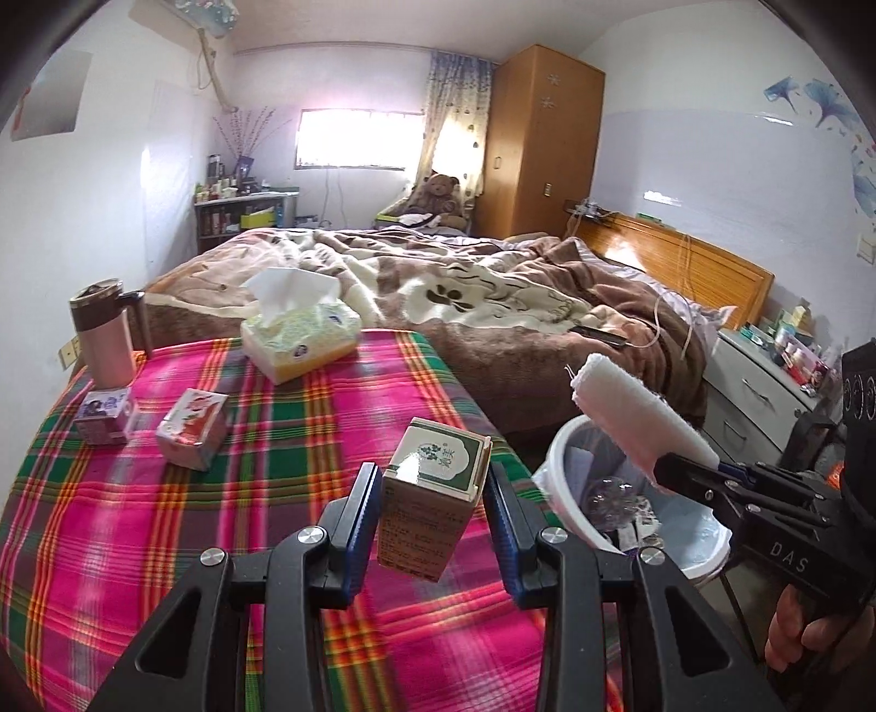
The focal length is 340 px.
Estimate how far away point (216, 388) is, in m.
0.334
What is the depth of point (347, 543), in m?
0.075
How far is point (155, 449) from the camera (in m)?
0.239
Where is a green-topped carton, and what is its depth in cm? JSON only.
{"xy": [432, 493], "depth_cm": 9.6}
